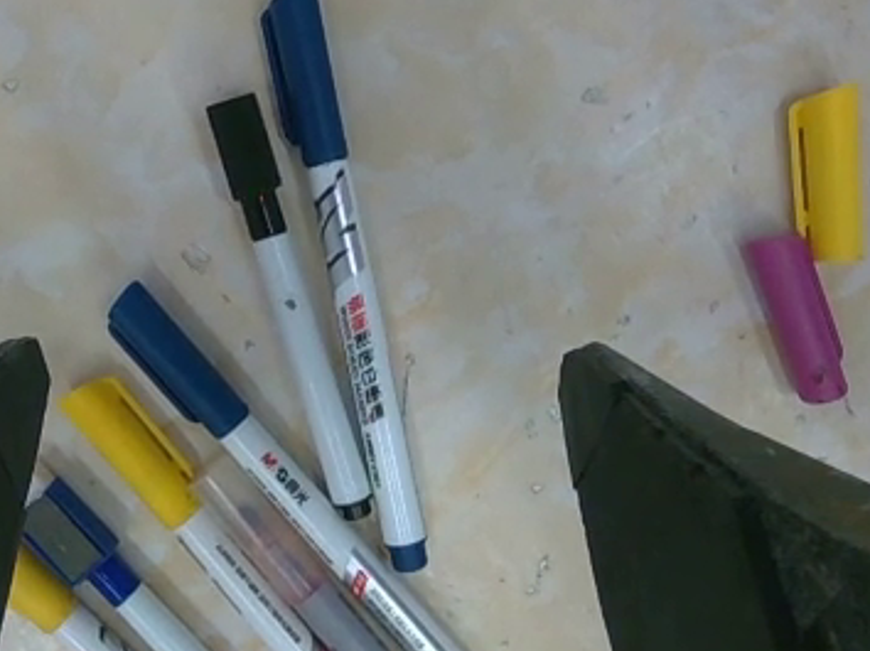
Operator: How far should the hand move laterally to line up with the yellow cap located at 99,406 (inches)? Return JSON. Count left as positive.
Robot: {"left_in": 1.9}
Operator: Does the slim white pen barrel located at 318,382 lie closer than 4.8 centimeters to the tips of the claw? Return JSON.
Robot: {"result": false}
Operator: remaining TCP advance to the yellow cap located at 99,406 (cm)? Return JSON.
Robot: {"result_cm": 3.6}
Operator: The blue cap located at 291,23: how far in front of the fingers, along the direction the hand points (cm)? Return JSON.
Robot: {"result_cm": 10.0}
